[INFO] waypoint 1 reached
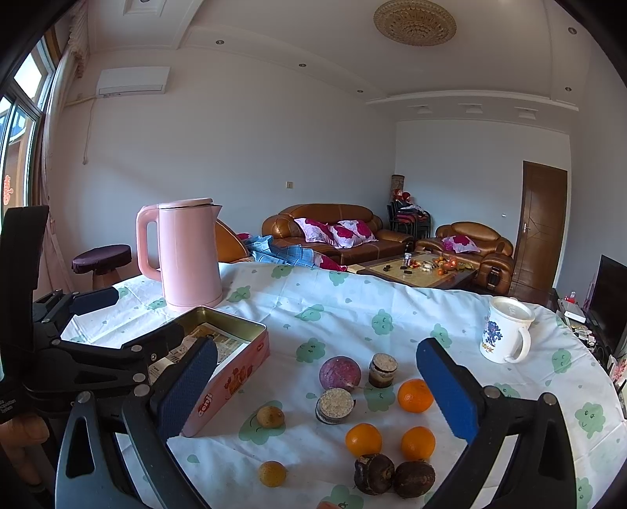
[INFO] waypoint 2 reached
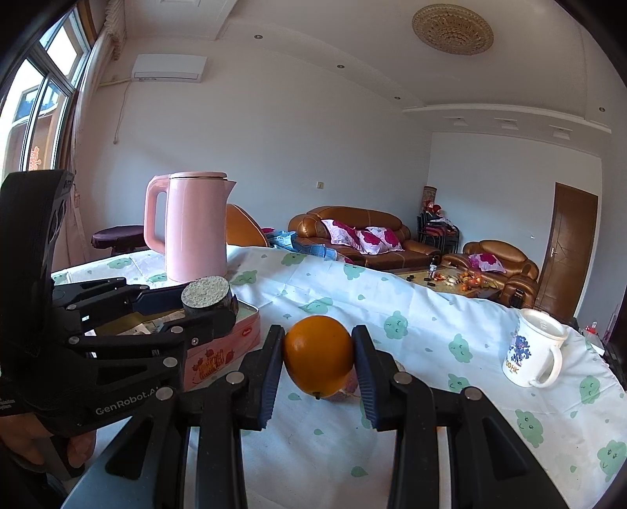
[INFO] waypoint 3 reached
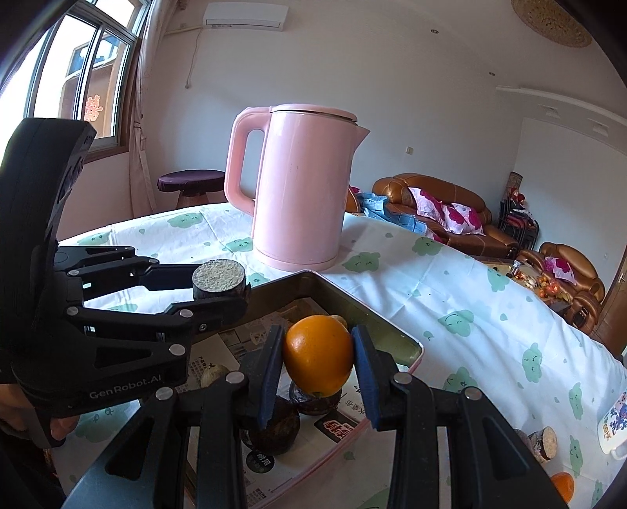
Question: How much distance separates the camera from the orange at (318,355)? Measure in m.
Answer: 0.10 m, roughly.

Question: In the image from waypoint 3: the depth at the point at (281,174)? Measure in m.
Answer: The camera is 0.29 m from the point at (281,174).

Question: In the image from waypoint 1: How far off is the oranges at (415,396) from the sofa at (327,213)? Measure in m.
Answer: Somewhere around 3.08 m.

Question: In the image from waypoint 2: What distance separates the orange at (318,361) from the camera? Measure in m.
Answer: About 0.10 m from the camera.

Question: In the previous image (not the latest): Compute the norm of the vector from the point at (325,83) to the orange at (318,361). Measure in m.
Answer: I'd say 3.49 m.

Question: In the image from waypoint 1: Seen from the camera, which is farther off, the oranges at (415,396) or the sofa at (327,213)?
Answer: The sofa sits farther back.

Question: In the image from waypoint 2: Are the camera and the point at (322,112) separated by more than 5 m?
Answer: nope

